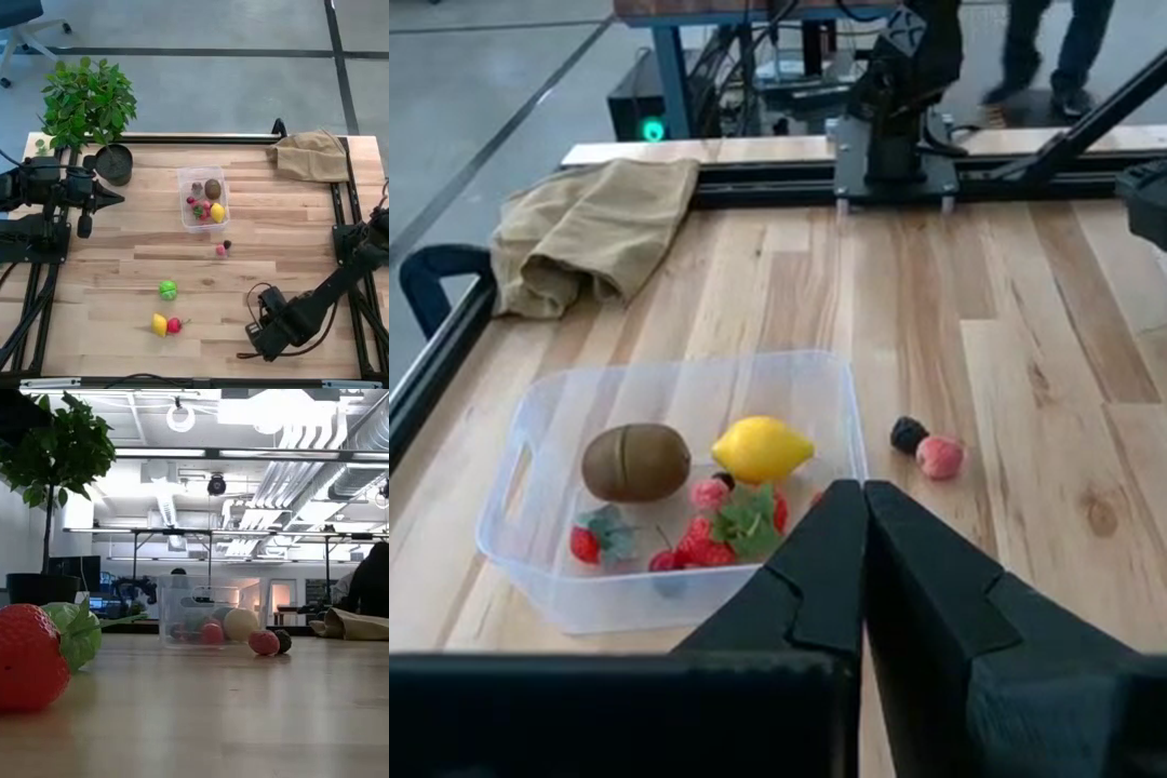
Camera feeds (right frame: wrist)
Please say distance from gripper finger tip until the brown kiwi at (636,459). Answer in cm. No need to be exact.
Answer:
It measures 34 centimeters.
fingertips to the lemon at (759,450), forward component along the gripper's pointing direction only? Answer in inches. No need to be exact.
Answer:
The lemon at (759,450): 12 inches.
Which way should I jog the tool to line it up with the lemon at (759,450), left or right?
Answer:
I'd say left.
